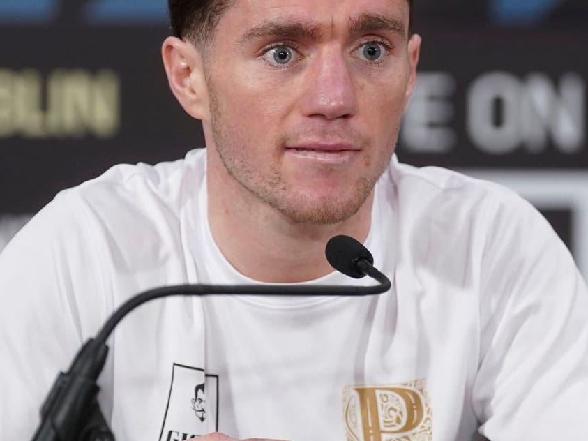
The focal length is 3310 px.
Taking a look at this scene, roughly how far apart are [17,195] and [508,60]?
0.85m

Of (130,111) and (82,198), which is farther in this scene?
(130,111)

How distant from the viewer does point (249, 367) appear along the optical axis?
358 centimetres

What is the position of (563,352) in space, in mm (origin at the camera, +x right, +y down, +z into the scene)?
(290, 141, 3554)

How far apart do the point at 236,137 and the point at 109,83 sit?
2.05 meters

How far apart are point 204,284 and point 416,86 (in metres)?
2.49

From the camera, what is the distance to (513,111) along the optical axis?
17.9ft

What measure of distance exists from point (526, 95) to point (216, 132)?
1961 mm

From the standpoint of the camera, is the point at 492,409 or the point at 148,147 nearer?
the point at 492,409

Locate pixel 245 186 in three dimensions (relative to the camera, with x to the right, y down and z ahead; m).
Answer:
(-0.05, -0.04, 3.53)

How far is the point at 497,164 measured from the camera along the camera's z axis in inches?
216

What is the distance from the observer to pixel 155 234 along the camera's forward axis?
12.2 feet

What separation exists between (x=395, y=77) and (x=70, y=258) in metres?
0.45

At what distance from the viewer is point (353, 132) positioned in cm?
332

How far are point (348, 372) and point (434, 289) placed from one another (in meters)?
0.16

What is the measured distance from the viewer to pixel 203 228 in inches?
148

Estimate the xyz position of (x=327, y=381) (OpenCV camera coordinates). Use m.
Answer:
(0.04, 0.17, 3.58)

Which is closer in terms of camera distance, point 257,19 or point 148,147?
point 257,19

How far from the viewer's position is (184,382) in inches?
139

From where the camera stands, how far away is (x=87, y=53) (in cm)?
553

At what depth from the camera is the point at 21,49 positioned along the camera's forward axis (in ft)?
18.2
